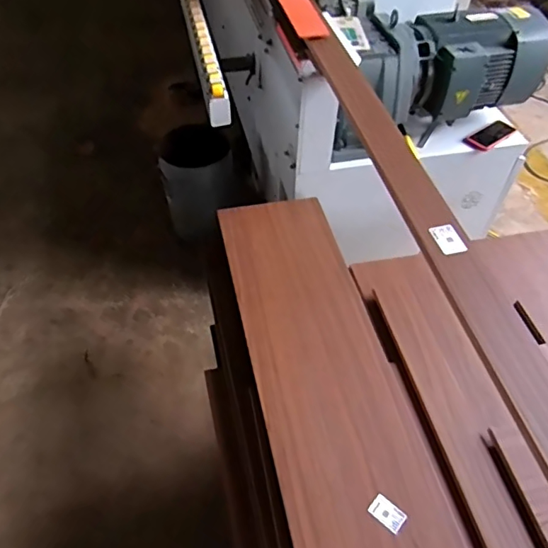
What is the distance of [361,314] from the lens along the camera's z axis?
4.041 ft

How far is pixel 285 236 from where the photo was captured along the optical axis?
1.378 meters

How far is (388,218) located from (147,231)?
45.11 inches

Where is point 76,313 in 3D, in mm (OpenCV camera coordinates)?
(-756, 151, 1844)

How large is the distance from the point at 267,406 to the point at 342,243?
678mm

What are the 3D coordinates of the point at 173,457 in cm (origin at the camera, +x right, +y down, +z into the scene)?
(-30.7, 55.7, 145.4)

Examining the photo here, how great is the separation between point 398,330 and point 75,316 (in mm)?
1231

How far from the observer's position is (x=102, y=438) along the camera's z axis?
59.38 inches

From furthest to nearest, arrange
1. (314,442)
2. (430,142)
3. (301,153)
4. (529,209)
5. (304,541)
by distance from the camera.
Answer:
1. (529,209)
2. (430,142)
3. (301,153)
4. (314,442)
5. (304,541)

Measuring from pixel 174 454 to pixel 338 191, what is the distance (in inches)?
37.07

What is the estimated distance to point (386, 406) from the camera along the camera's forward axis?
3.456 feet

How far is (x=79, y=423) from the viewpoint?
5.053 ft

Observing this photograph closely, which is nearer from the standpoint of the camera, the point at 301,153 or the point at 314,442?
the point at 314,442

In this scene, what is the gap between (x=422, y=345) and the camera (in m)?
1.179

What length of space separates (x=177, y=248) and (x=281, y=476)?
4.223 ft

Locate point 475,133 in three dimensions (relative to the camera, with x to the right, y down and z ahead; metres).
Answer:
(0.631, -0.439, 1.588)

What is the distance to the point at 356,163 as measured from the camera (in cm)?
147.0

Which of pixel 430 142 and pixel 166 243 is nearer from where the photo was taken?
pixel 430 142

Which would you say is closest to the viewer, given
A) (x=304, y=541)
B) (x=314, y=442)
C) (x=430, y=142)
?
(x=304, y=541)

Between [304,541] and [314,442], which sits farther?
[314,442]

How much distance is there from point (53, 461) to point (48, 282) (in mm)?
742

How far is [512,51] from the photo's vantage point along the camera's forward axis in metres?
1.422

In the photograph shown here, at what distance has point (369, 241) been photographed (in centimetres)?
150.7
